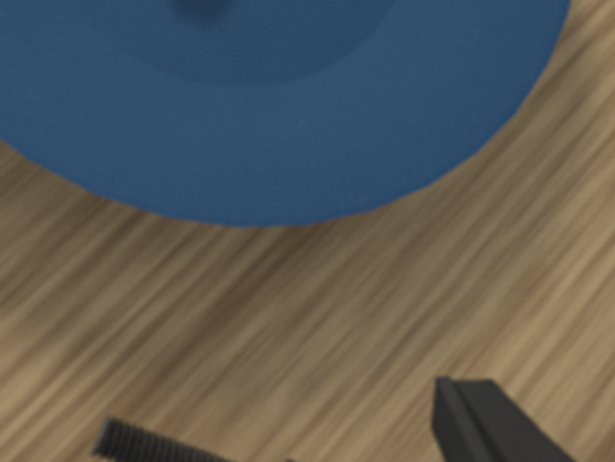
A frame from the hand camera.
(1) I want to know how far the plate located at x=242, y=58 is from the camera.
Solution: 0.221 meters
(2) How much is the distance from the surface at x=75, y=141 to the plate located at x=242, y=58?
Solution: 0.061 meters
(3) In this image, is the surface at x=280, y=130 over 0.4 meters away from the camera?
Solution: no
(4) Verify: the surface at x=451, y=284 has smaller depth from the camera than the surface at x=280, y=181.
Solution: no
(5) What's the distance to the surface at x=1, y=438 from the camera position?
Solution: 0.186 meters
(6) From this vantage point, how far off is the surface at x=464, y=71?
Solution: 0.229 meters
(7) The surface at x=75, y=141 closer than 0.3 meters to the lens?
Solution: yes
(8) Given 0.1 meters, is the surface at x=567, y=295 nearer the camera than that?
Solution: no
